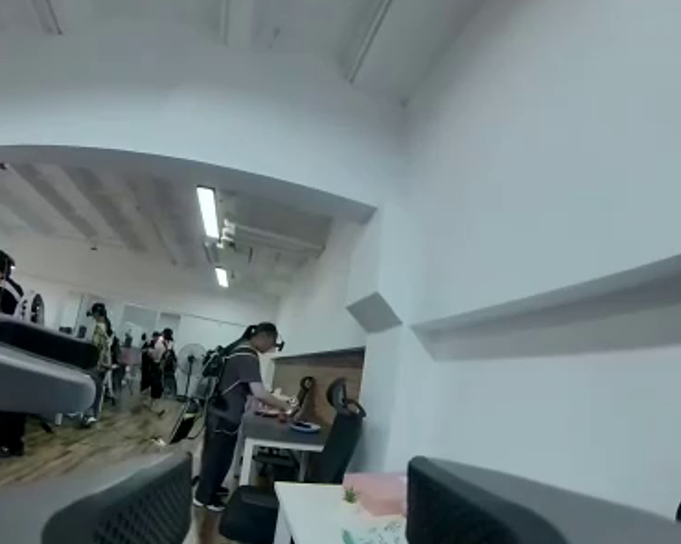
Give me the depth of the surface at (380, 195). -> 1.64m
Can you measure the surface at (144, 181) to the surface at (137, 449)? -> 3.37m
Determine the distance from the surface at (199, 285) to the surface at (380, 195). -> 3.98m
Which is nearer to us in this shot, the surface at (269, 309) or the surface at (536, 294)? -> The surface at (536, 294)
